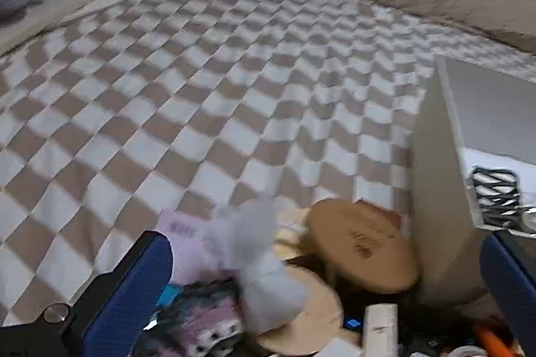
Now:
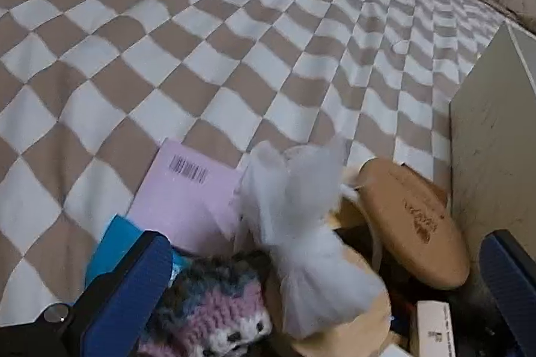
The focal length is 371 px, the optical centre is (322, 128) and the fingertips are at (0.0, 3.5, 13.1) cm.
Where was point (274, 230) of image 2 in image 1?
[231, 259]
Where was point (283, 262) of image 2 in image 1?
[241, 281]
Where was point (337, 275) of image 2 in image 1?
[276, 286]
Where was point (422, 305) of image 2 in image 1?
[370, 307]
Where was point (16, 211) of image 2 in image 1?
[61, 271]
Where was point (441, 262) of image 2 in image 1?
[382, 272]
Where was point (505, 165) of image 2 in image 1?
[436, 185]
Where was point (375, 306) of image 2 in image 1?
[323, 309]
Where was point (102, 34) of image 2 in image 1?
[104, 133]
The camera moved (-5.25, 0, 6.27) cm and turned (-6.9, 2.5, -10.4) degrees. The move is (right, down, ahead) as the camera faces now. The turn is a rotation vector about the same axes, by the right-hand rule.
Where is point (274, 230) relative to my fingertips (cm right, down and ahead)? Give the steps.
In image 1: (231, 259)
Lens distortion: too large to triangulate
Depth by eye ~ 14.0 cm
Right of the camera ~ -1.9 cm
Down from the camera ~ 4.0 cm
Offset = (right, down, depth) - fingertips = (-1.9, 4.0, 14.0) - (0.0, 3.5, 13.1) = (-1.9, 0.5, 0.9) cm
Would the fingertips close on that exact spot? maybe
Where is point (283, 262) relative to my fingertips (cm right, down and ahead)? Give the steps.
In image 1: (241, 281)
Lens distortion: too large to triangulate
Depth by eye ~ 13.9 cm
Right of the camera ~ -1.5 cm
Down from the camera ~ 5.3 cm
Offset = (right, down, depth) - fingertips = (-1.5, 5.3, 13.9) - (0.0, 3.5, 13.1) = (-1.5, 1.8, 0.8) cm
Would the fingertips close on that exact spot? no
